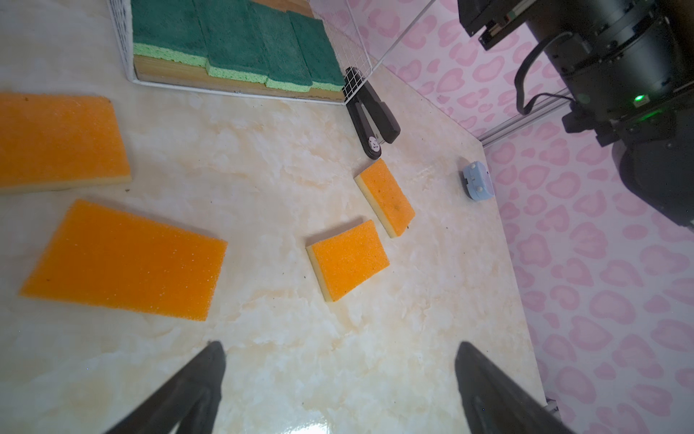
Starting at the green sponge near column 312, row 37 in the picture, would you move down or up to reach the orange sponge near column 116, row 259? down
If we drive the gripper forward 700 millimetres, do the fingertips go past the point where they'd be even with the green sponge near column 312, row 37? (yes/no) Yes.
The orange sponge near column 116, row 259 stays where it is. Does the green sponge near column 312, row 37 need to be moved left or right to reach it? left
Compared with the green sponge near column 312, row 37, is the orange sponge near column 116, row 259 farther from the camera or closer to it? closer
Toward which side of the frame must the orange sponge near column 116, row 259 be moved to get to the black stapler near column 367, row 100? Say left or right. right
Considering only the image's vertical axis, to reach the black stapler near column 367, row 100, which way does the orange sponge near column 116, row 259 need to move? up
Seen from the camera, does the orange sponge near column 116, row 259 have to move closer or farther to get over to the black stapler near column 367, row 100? farther
